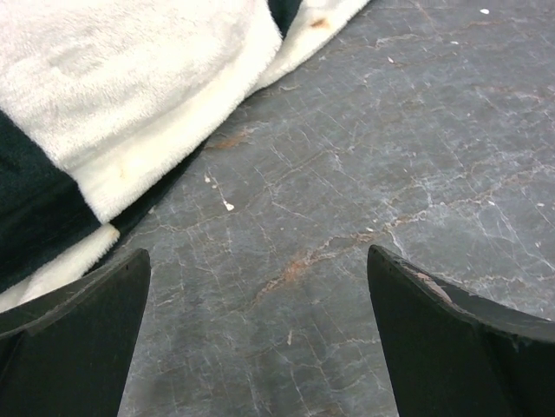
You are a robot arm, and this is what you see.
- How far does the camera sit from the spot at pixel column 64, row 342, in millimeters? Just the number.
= 83
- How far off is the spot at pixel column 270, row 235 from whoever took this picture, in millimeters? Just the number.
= 220
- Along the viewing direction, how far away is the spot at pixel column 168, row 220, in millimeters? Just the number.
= 223
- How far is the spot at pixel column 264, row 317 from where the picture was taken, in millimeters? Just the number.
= 196
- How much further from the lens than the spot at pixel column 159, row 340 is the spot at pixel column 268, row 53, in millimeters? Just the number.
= 55
